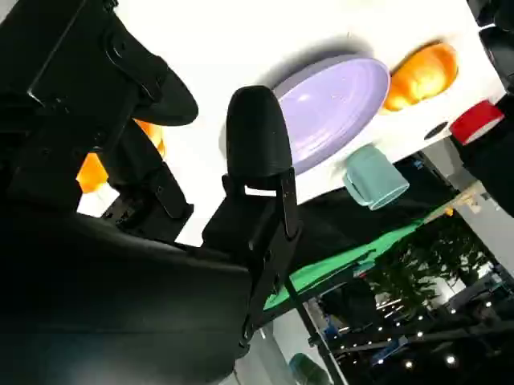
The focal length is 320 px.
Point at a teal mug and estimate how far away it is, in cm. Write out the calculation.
Pixel: (373, 177)
Endpoints: (349, 154), (391, 202)
Span in pixels = √((391 − 349)² + (202 − 154)²) = 64 px
True span ≈ 11.6 cm
Depth = focal length × true span / span in pixels = 320 × 11.6 / 64 = 58.0 cm
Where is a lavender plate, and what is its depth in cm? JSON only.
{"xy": [337, 105], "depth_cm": 37.6}
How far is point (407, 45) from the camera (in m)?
0.336
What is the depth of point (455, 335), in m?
4.051
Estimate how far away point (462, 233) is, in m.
3.213
